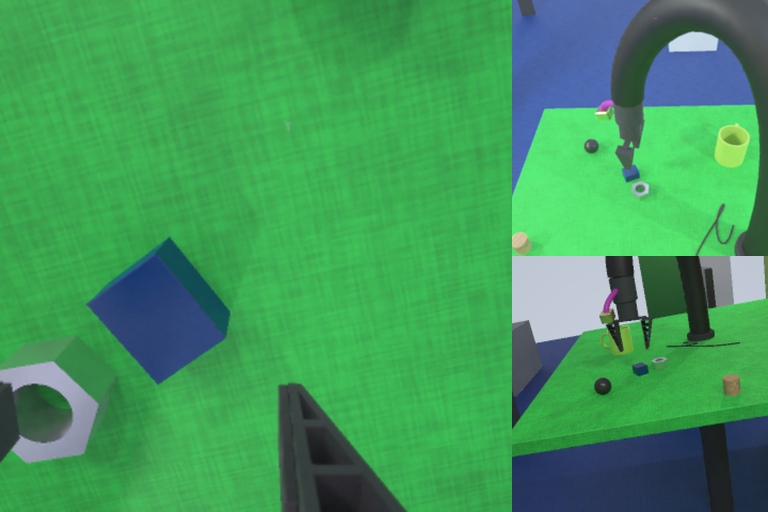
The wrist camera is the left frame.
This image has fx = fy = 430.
- How long would a straight line from the block seen at [162, 312] to the nut seen at [72, 380] be?
[a] 0.013 m
[b] 0.023 m
[c] 0.007 m
[d] 0.043 m
- [d]
- Estimate how far pixel [165, 32] lies from pixel [149, 511] in the physical scene.
[a] 0.195 m
[b] 0.316 m
- [a]
- camera to the block seen at [162, 312] distance pls
[a] 0.243 m
[b] 0.144 m
- [b]
- Is pixel [165, 32] nearer than 0.2 m to the camera or not?
[a] Yes
[b] No
- [a]
- Looking at this photo, what's the depth of the nut seen at [72, 380]?
[a] 0.108 m
[b] 0.154 m
- [b]
- Pixel [97, 175] vs pixel [365, 447]: is the first one nearer the camera?
[a] No
[b] Yes
- [b]
- Now find how far pixel [97, 175] is from pixel [432, 478].
[a] 0.697 m
[b] 0.447 m
[c] 0.184 m
[d] 0.287 m
- [c]
